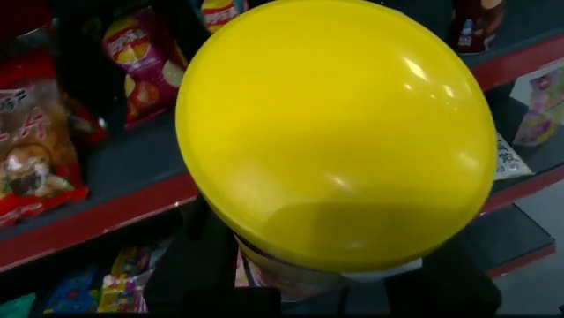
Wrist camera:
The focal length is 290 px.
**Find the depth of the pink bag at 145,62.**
48.0 cm.

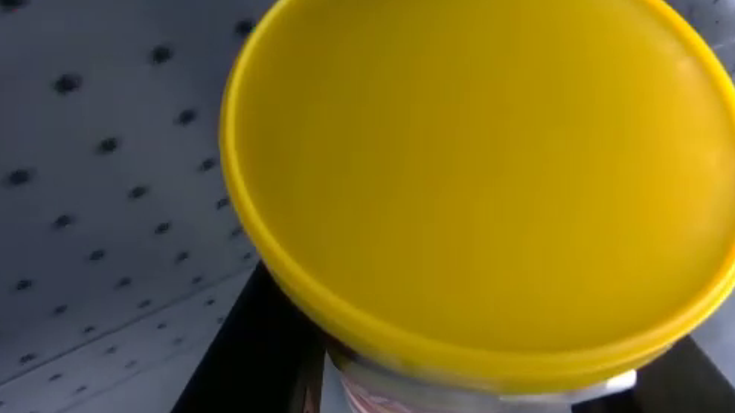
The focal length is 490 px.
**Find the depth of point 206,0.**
16.1 cm.

